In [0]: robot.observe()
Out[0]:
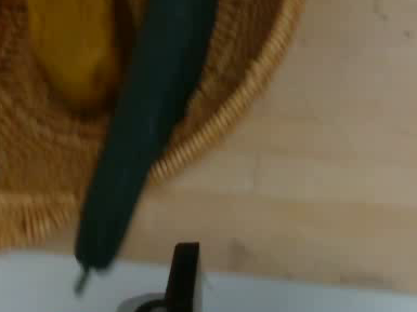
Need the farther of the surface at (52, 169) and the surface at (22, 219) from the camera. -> the surface at (52, 169)
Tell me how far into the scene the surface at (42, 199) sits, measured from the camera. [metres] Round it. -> 0.31 m
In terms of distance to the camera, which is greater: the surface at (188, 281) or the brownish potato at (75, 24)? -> the brownish potato at (75, 24)
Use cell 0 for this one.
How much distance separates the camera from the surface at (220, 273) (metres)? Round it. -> 0.36 m
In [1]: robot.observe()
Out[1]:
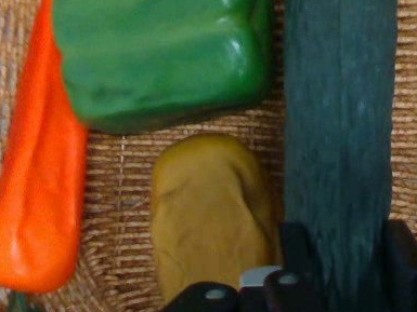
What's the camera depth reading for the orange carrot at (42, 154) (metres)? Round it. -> 0.27 m
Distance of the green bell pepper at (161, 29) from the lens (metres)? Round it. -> 0.24 m
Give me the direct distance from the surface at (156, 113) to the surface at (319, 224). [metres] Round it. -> 0.09 m
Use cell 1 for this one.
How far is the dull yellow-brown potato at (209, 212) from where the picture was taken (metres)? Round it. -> 0.23 m
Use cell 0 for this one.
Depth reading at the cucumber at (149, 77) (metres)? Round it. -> 0.32 m
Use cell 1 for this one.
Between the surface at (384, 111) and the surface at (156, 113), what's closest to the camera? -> the surface at (384, 111)
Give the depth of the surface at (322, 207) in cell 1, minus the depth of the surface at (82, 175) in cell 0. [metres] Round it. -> -0.20 m
